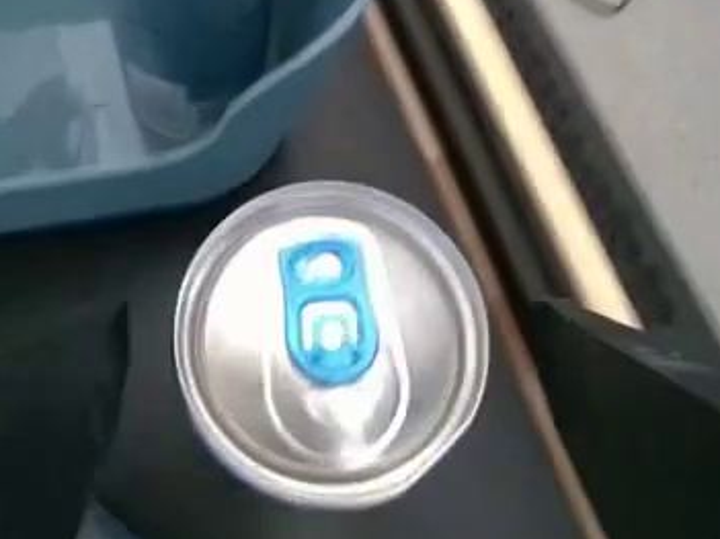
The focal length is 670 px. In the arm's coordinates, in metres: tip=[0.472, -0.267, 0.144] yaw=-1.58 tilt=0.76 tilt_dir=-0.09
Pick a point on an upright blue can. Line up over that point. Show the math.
Upright blue can: at (333, 345)
Where the gripper would land: (328, 332)
Offset right in the image: about 0.001 m
Offset up in the image: about -0.003 m
Image right, in the arm's axes = (cos(yaw), sin(yaw)) = (cos(-1.58), sin(-1.58)) = (-0.009, -1.000)
Image up, in the arm's axes = (-sin(yaw), cos(yaw)) = (1.000, -0.009)
Move = offset right * image right + offset up * image up = 0.001 * (-0.009, -1.000) + (-0.003) * (1.000, -0.009) = (-0.003, -0.001) m
Goal = tip + move = (0.472, -0.267) + (-0.003, -0.001) = (0.469, -0.268) m
Length of the move = sqrt((-0.003)^2 + (-0.001)^2) = 0.003 m
Lined up before moving (within 0.02 m)? 0.003 < 0.02, so yes
